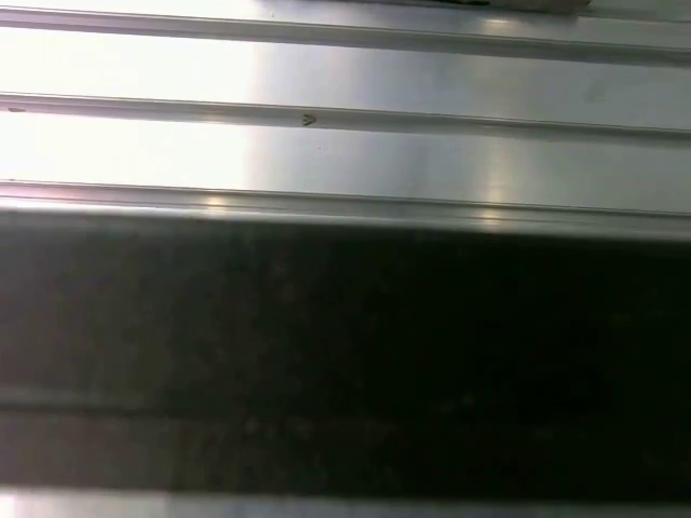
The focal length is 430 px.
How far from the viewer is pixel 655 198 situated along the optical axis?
7.79 inches

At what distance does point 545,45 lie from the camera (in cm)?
20.3

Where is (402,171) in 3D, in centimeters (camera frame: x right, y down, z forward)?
(2.7, -4.3, 19.8)

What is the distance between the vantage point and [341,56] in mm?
201

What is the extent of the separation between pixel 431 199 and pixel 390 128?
0.04 m

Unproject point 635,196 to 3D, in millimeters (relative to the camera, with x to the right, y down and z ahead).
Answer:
(136, -31, 198)

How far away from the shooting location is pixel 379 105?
0.20 m

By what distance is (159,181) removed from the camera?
0.19 m

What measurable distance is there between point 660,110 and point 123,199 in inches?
10.03

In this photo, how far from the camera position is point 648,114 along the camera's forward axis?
0.20m

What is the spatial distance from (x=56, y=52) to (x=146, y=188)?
0.08 metres

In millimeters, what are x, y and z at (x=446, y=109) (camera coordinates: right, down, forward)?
(48, -72, 200)

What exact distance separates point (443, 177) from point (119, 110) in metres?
0.15

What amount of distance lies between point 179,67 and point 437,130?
0.12 meters

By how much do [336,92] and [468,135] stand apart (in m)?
0.07

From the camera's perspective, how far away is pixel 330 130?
7.86 inches

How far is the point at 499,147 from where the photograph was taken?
0.656 feet

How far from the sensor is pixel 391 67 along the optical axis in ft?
0.66
